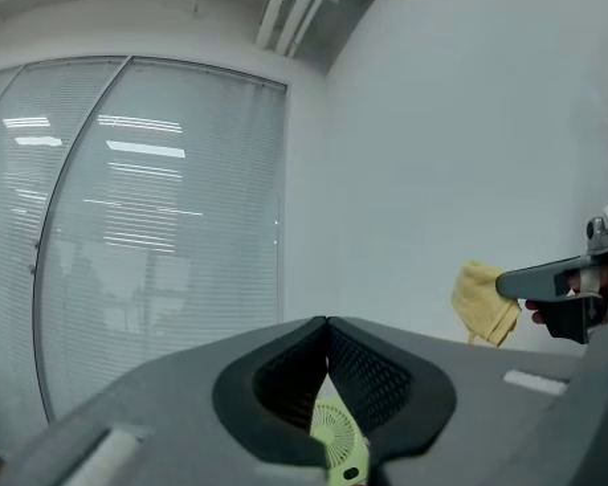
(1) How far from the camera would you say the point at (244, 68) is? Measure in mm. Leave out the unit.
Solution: 979
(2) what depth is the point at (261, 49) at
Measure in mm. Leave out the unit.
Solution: 1071
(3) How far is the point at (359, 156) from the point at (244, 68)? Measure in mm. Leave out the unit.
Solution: 977
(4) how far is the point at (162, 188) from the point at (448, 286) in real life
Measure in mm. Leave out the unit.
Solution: 1059
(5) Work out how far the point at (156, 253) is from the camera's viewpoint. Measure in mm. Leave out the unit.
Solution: 688
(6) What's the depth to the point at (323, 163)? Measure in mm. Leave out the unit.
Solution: 1045
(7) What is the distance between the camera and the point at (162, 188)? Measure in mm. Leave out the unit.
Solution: 733
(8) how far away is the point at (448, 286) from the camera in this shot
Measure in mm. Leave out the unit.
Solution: 433
